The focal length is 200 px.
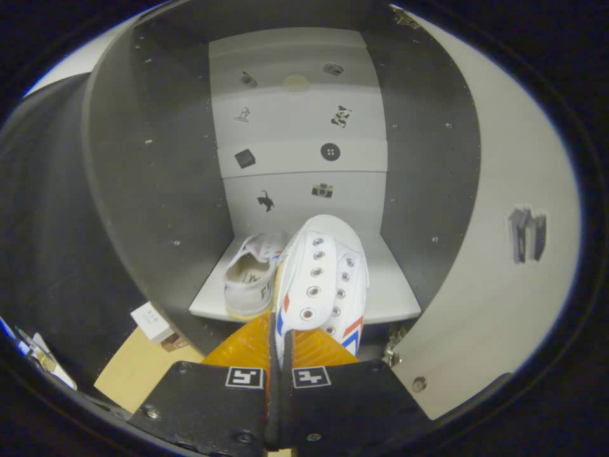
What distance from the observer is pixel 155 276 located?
183 mm

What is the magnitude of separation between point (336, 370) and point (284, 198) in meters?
0.382

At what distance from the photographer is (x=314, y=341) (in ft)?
0.339

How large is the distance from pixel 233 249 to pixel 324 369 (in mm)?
373

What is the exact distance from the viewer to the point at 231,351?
8.3 centimetres

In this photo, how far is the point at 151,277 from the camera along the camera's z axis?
0.577 feet

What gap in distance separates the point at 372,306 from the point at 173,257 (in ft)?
0.922

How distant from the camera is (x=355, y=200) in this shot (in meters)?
0.416

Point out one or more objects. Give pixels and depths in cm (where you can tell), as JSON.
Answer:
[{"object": "pale bottom shelf", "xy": [396, 298]}, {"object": "small box", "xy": [151, 321]}, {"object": "open door", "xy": [497, 254]}, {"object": "shoe cabinet", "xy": [151, 158], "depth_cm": 17.6}]

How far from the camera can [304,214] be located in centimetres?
43.4

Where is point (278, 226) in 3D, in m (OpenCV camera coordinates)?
(-0.056, -0.006, 0.446)

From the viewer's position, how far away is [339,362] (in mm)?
80

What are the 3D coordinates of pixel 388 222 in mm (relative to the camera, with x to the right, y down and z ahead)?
(175, -14, 397)

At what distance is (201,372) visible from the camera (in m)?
0.054
